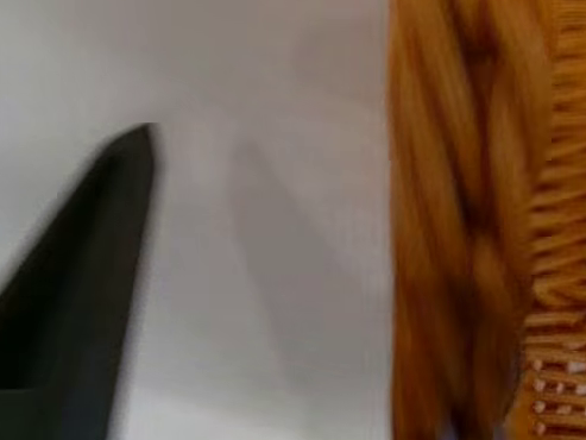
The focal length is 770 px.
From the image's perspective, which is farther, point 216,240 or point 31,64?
point 216,240

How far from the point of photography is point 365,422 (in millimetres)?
200

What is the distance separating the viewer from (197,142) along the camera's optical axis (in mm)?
159

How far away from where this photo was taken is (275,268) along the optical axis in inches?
6.91

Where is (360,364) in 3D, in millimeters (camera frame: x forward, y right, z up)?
(191, 17, -36)

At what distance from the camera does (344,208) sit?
17.0cm

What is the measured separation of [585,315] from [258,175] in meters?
0.076

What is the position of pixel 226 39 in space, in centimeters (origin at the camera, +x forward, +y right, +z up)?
(15.0, -1.3, 3.5)

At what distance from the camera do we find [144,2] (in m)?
0.145

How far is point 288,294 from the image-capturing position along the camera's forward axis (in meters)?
0.179

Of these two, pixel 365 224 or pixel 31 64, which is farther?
pixel 365 224

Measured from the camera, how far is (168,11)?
0.480 ft

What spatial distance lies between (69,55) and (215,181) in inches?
1.53

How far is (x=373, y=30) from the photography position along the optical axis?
15.2cm

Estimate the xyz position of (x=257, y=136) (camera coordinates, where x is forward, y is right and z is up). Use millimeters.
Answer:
(160, -7, 18)

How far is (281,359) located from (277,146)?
0.055 metres

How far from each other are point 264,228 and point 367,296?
3.1cm

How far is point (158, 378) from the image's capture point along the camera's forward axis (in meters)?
0.186

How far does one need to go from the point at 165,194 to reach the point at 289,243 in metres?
0.029

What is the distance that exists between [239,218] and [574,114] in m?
0.073
